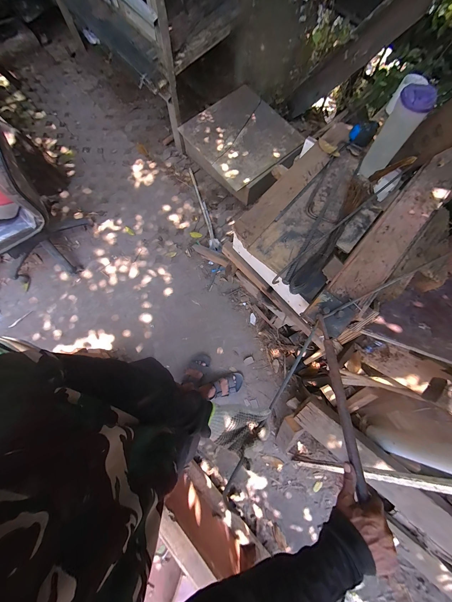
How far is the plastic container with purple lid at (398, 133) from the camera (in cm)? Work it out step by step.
Edge pixels: (429, 84), (360, 175)
Real size ≈ 33.3 cm
Size in the image = √((429 − 360)² + (175 − 84)²) = 114 px
Focal length ≈ 220 px
Depth = focal length × real size / size in the image = 220 × 33.3 / 114 = 64.3 cm
